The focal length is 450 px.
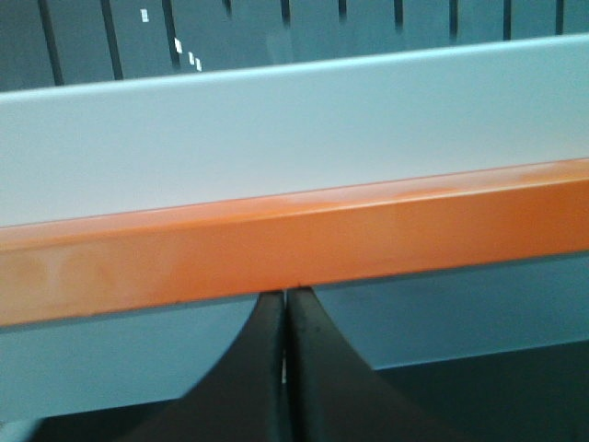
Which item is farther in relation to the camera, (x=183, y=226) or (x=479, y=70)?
(x=479, y=70)

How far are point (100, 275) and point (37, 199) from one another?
4.3 cm

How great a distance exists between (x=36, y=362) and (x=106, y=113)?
0.09 m

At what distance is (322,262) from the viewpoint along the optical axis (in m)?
0.14

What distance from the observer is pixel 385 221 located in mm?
137

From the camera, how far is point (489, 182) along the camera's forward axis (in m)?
0.14

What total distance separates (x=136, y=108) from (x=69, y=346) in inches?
3.28

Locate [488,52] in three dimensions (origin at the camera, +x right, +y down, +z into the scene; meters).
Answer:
(0.070, -0.051, 0.157)

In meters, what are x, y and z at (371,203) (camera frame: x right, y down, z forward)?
(0.026, 0.001, 0.136)

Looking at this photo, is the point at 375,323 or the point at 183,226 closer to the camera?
the point at 183,226

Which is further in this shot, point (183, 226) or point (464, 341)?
point (464, 341)

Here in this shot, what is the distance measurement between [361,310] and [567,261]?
74 mm

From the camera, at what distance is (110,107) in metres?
0.15

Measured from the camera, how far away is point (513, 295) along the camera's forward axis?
16.4 centimetres

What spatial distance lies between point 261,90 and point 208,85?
0.69 inches

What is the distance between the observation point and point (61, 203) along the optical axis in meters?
0.16

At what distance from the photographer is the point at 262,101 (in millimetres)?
153

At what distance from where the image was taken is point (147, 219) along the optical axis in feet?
0.47

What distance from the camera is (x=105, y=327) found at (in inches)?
6.05

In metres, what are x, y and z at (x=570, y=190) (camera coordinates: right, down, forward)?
(0.087, -0.003, 0.139)
